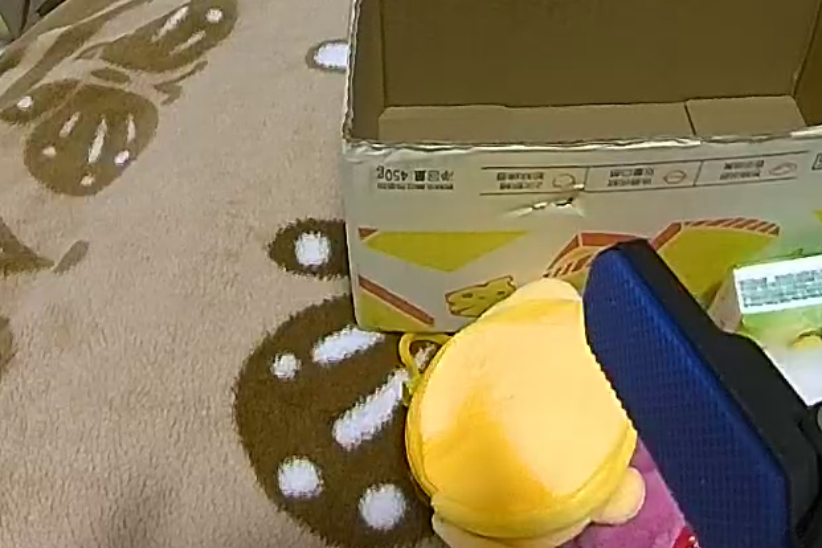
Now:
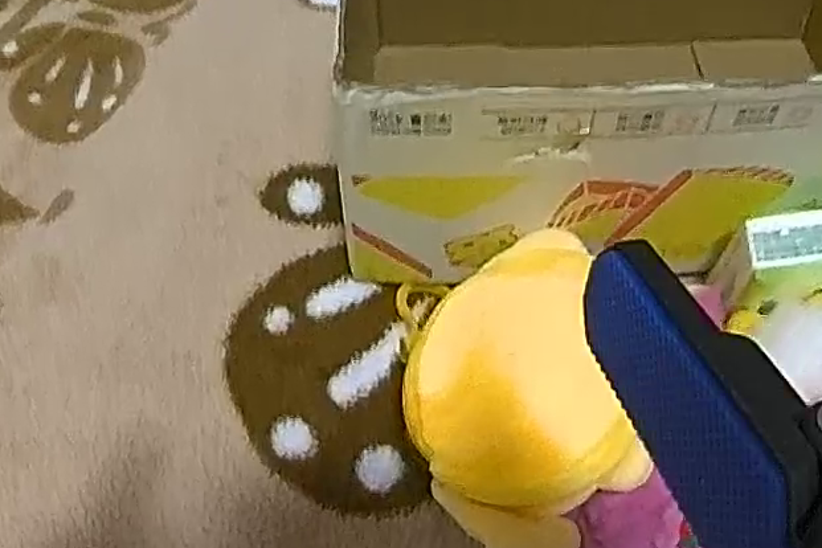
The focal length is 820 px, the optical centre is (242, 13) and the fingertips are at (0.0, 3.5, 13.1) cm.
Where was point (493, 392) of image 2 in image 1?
[492, 432]
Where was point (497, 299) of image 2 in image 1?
[495, 345]
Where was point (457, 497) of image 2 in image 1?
[457, 530]
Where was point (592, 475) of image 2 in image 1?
[585, 509]
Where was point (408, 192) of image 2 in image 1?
[411, 245]
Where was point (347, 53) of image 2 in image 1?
[355, 113]
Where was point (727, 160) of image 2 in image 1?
[715, 213]
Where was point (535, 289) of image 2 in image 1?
[532, 335]
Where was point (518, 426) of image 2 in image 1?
[515, 463]
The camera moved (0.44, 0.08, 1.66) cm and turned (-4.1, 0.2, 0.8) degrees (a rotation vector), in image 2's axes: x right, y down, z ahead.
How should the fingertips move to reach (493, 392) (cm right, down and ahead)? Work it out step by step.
Same point in image 1: (492, 432)
Lens distortion: too large to triangulate
Depth by eye: about 21.7 cm
Right of the camera: about 7.5 cm
Down from the camera: about 11.3 cm
From the fingertips = (right, down, depth) - fingertips = (7.5, 11.3, 21.7) - (0.0, 3.5, 13.1) = (7.5, 7.8, 8.6) cm
Is that point where the fingertips would close? no
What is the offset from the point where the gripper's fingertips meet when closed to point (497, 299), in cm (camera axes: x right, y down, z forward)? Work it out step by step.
Same point in image 1: (495, 345)
Lens distortion: too large to triangulate
Depth by eye: about 24.4 cm
Right of the camera: about 8.2 cm
Down from the camera: about 9.2 cm
From the fingertips = (right, down, depth) - fingertips = (8.2, 9.2, 24.4) - (0.0, 3.5, 13.1) = (8.2, 5.7, 11.3) cm
Is that point where the fingertips would close? no
